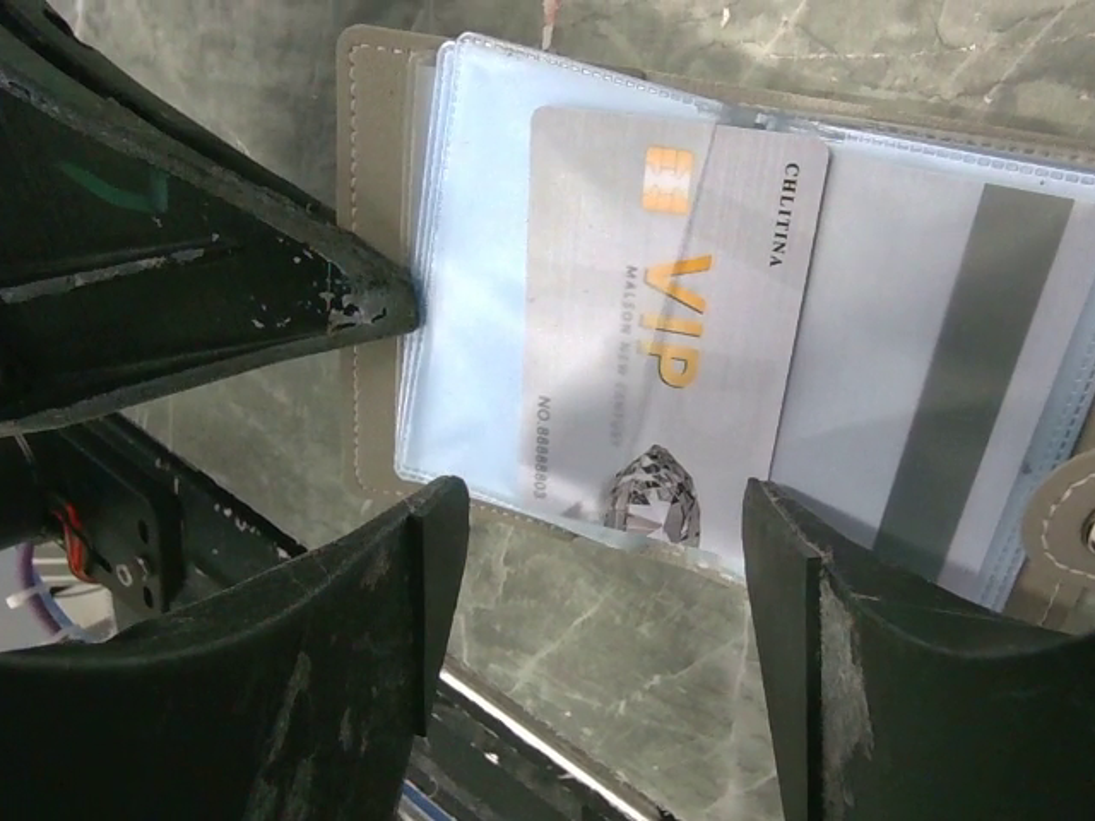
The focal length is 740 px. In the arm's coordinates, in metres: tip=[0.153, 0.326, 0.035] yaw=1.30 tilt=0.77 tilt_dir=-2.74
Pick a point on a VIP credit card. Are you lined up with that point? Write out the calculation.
VIP credit card: at (671, 200)
Going straight down, the gripper lands at: (628, 484)
Gap right in the picture ≈ 0.011 m
Gap up in the picture ≈ 0.058 m
Picture right, in the arm's axes = (cos(yaw), sin(yaw)) = (cos(1.30), sin(1.30)) = (0.267, 0.964)
Picture up, in the arm's axes = (-sin(yaw), cos(yaw)) = (-0.964, 0.267)
Move = gap right × picture right + gap up × picture up = 0.011 × (0.267, 0.964) + 0.058 × (-0.964, 0.267) = (-0.053, 0.026) m
New position = tip + move = (0.153, 0.326) + (-0.053, 0.026) = (0.100, 0.352) m
Distance to move = √((-0.053)² + 0.026²) = 0.059 m
Lined up (within 0.02 m)? 0.059 ≥ 0.02, so no
